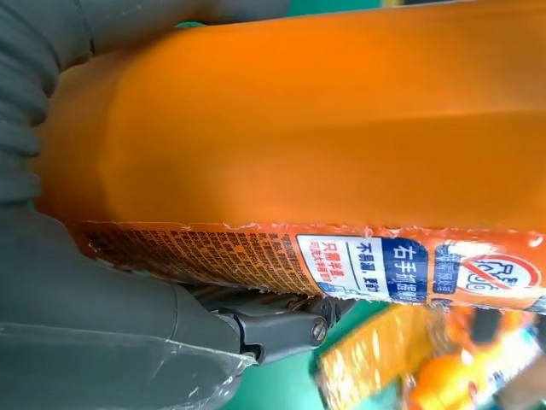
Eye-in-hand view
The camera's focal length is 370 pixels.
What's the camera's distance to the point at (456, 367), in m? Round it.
0.48 metres

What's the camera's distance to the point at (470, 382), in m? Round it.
0.47 metres

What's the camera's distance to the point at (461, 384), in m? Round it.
0.47 metres

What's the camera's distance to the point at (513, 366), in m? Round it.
0.49 metres

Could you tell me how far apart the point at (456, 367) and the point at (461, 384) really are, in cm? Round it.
2 centimetres

